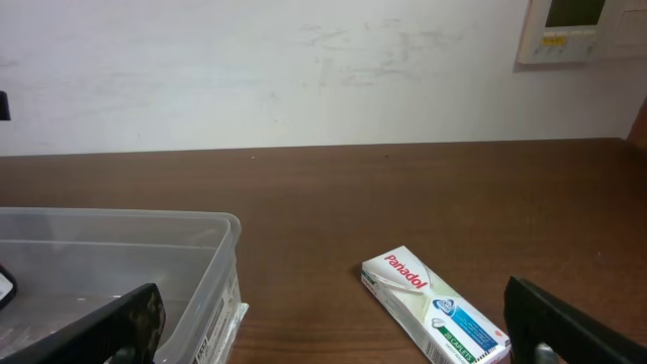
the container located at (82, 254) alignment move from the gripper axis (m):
0.214 left; 0.109 down
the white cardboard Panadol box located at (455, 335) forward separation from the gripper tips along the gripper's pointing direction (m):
0.098
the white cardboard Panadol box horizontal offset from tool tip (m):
0.097 right
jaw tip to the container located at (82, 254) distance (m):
0.291
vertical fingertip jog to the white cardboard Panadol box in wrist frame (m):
0.129 down
